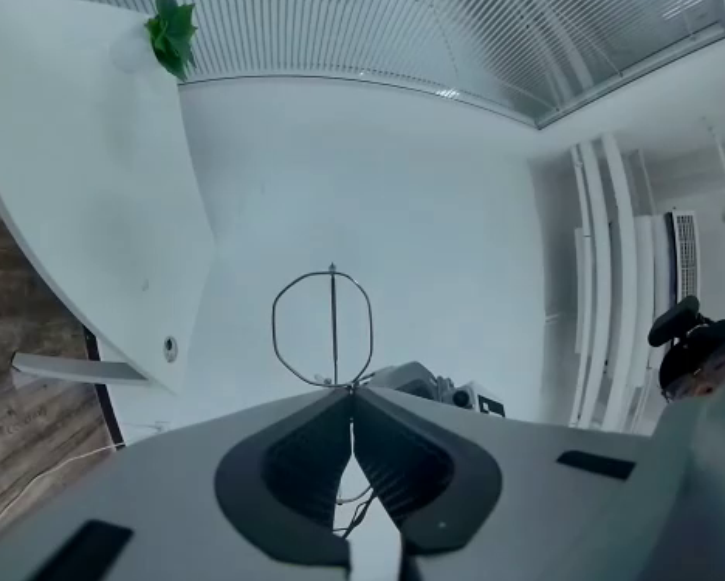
If I'm looking through this camera, how far away is the spot at pixel <490, 186> in inches? 46.2
If I'm looking through this camera, how far away is the spot at pixel <546, 178> in inches? 53.1
If I'm looking through this camera, how far away is the spot at pixel <164, 165> in inches? 16.5
